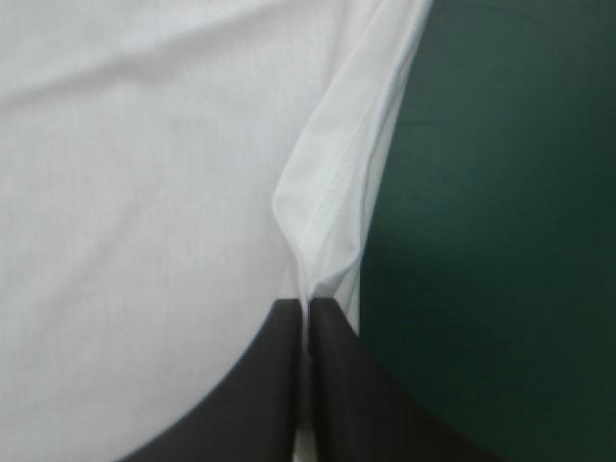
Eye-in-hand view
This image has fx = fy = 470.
Under 41 cm from the camera, point [166, 344]?
A) No
B) Yes
=> B) Yes
What's the range from the camera to point [144, 332]?
A) 31.4 cm
B) 17.0 cm
=> B) 17.0 cm
Range to point [399, 354]?
A) 10.1 cm
B) 6.1 cm
C) 16.7 cm
D) 27.6 cm
=> C) 16.7 cm
Estimate the real-world distance between point [144, 332] and point [253, 208].
A) 3.8 cm
B) 9.1 cm
C) 5.9 cm
=> C) 5.9 cm
I want to know how far point [111, 127] is from the camera.
A) 16.4 cm
B) 9.8 cm
=> A) 16.4 cm
How far is point [371, 237] from where the picture was taken?
A) 39.1 cm
B) 25.3 cm
C) 16.4 cm
D) 10.6 cm
=> C) 16.4 cm
Where along the depth axis is point [253, 208], counting from the camera?
A) 1.6 cm
B) 3.4 cm
C) 7.5 cm
D) 16.4 cm
=> D) 16.4 cm
What's the spatial distance between point [111, 127] and point [371, 237]?
A) 4.6 cm
B) 9.7 cm
=> B) 9.7 cm
